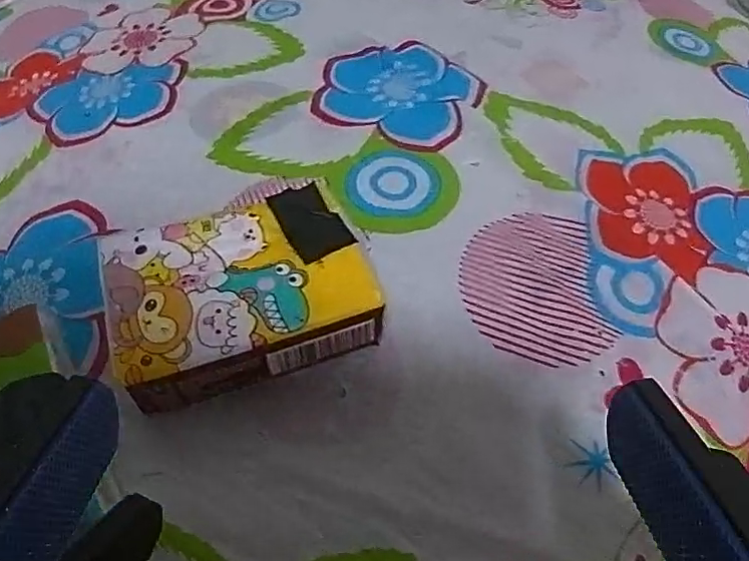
Estimate the camera's range to the yellow cartoon-animal tissue pack at <241, 296>. Measure in mm.

162mm.

What length does the yellow cartoon-animal tissue pack at <241, 296> have? Measure in mm.

74mm.

